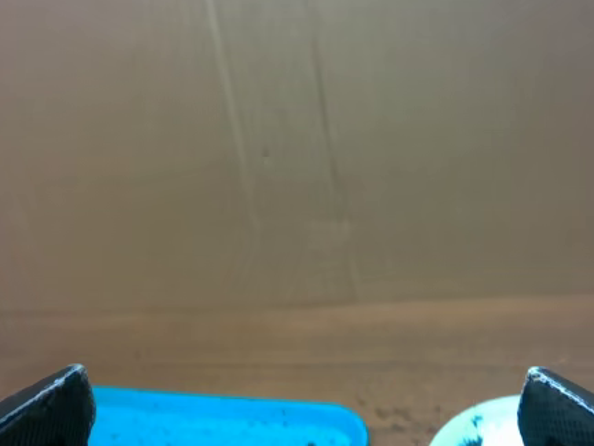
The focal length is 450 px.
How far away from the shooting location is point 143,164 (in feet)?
2.374

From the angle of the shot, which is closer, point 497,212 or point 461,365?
point 461,365

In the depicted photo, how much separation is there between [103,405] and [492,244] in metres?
0.521

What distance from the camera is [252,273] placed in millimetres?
714

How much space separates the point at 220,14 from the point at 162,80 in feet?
0.438

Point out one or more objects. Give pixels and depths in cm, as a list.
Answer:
- plate [473,442]: 34.2 cm
- cardboard wall [308,146]: 62.7 cm

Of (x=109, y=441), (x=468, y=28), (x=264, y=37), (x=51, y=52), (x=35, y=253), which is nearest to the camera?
(x=109, y=441)

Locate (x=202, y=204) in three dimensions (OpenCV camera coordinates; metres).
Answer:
(-0.148, -0.029, 0.709)

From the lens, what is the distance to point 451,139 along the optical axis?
562 millimetres

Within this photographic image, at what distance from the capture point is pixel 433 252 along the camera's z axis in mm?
610

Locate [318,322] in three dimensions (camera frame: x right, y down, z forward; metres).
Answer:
(0.030, 0.140, 0.624)

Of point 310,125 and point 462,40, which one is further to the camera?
point 310,125

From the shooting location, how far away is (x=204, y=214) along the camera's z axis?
2.338ft

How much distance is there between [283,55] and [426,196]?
10.55 inches

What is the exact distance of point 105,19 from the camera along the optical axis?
0.672 meters

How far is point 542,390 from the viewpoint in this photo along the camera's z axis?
3.37 inches

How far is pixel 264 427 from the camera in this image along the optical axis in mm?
429

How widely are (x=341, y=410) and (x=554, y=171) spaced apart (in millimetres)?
381
